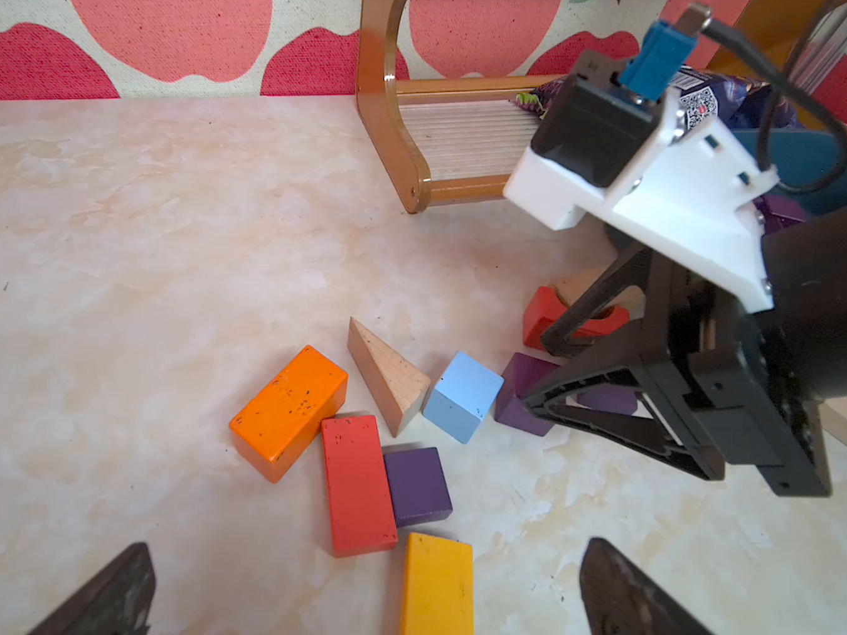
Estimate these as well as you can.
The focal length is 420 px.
If the picture were flipped upside down, would the yellow block located at 435,617 be above the red block located at 357,483?
Yes

A gripper heading camera-left to come level with the light blue cube located at 461,396 halts here. Which error is this, overshot or stopped short?
Overshot

For a person standing where the camera is and facing the same way, which hand, right or left, is farther from the orange block located at 289,408?
Right

Someone meant to say 'the left one' of the yellow block located at 435,617 and the orange block located at 289,408, as the camera sees them, but said 'the right one' by mistake. Which did they intend, the yellow block located at 435,617 or the orange block located at 289,408?
The orange block

